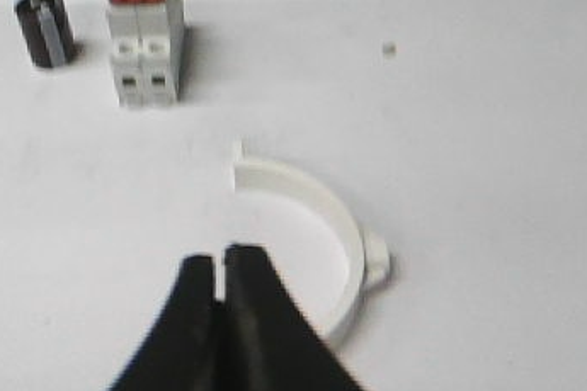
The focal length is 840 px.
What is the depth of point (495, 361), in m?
0.367
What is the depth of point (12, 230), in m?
0.439
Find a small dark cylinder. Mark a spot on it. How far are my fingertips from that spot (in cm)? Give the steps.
Where the fingertips would meet: at (237, 317), depth ≈ 11.7 cm
Small dark cylinder: at (41, 12), depth ≈ 50.3 cm
Forward = object depth - fingertip depth = 50.3 - 11.7 = 38.6 cm
Right of the fingertips ≈ -10.7 cm
Down from the fingertips ≈ -7.7 cm
Total distance = sqrt(forward^2 + right^2 + down^2) = sqrt(38.6^2 + (-10.7)^2 + (-7.7)^2) = 40.8 cm
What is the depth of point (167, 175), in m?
0.459
